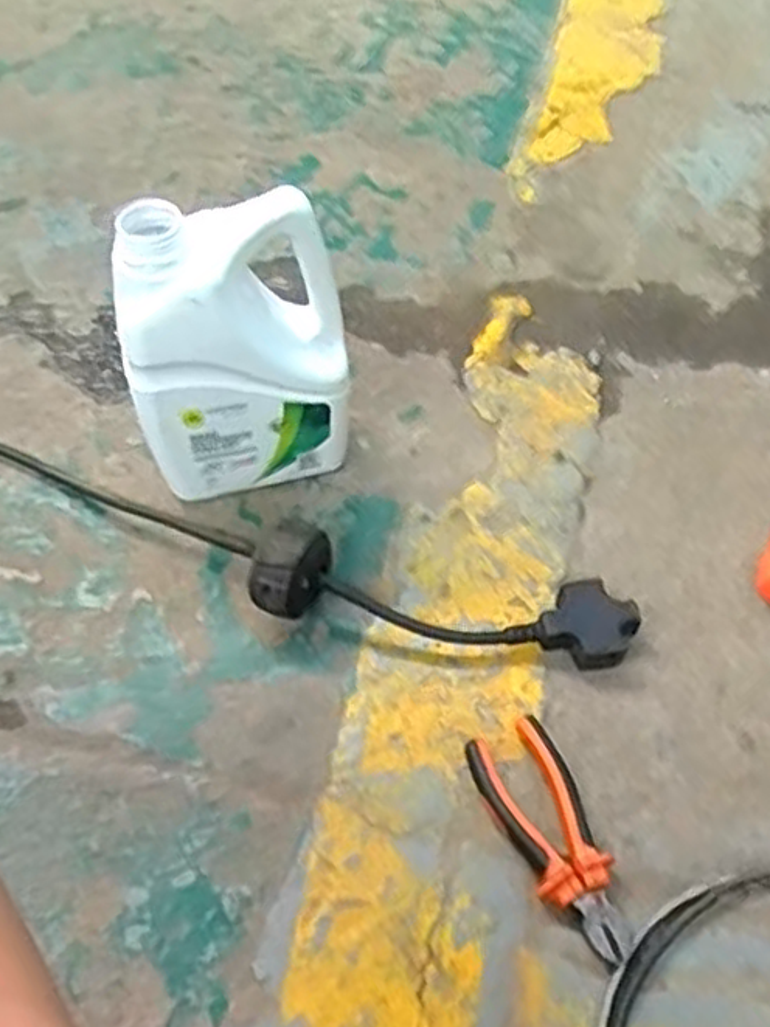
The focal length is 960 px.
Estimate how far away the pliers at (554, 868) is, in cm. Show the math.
Edges: (478, 739), (610, 970)
Physical size across the view ≈ 16.8 cm
Size in pixels = sqrt((610 - 478)^2 + (970 - 739)^2) = 266 px
Depth = focal length * physical size / size in pixels = 960 * 16.8 / 266 = 60.6 cm
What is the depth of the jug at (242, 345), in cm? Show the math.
Edges: (234, 203), (234, 494)
Physical size across the view ≈ 21.7 cm
Size in pixels = 494 - 203 = 291 px
Depth = focal length * physical size / size in pixels = 960 * 21.7 / 291 = 71.6 cm
